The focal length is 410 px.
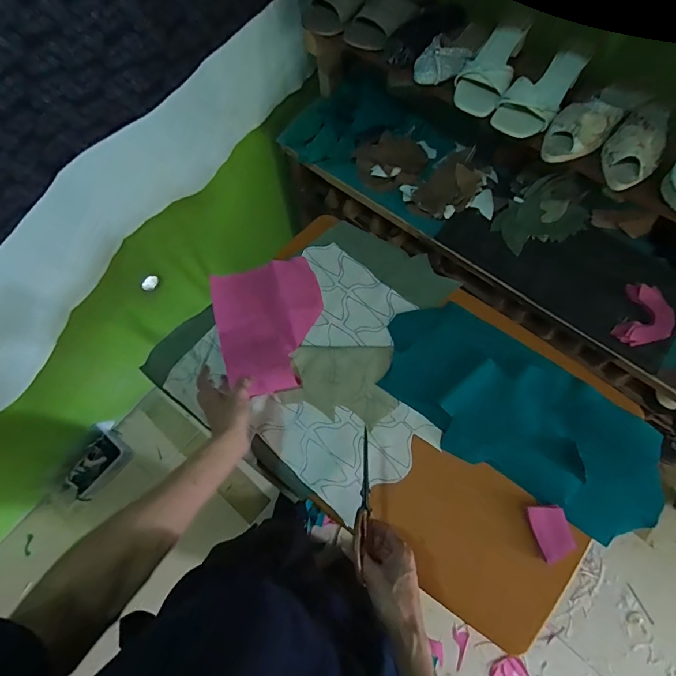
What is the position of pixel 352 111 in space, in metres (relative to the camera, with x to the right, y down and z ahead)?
(0.037, -0.595, 1.066)

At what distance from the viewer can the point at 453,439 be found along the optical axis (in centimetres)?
70.0

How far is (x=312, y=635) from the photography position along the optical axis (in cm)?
37.9

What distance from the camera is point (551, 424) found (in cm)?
70.0

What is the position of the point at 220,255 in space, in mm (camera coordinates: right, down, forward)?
(-363, -254, 1254)

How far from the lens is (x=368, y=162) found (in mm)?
999

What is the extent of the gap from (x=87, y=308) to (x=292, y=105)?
2.546 ft

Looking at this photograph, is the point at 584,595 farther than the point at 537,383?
Yes

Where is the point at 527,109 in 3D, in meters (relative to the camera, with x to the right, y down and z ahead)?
(0.340, -0.410, 0.727)

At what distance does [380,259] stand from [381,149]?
355 millimetres

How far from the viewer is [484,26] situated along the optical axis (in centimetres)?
84.0

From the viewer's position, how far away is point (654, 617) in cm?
118.8

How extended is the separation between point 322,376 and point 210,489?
0.303 meters

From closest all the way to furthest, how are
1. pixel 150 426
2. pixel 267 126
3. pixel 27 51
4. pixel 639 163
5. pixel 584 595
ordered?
1. pixel 27 51
2. pixel 639 163
3. pixel 267 126
4. pixel 584 595
5. pixel 150 426

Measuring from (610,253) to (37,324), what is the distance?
137.2 cm

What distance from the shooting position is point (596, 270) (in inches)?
42.97

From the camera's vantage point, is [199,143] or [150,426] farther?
[150,426]

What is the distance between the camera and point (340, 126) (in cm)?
107.8

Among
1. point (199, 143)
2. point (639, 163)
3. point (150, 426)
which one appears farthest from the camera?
point (150, 426)

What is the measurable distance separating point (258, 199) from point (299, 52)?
0.389 meters

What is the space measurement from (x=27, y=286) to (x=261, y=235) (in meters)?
0.669

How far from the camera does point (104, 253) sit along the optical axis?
2.934 feet

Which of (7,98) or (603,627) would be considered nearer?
(7,98)
